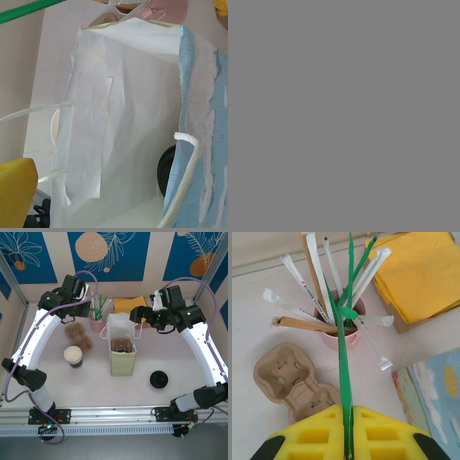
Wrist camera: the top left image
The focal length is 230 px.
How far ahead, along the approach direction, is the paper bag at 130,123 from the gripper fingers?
17.3 cm
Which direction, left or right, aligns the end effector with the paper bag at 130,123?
left
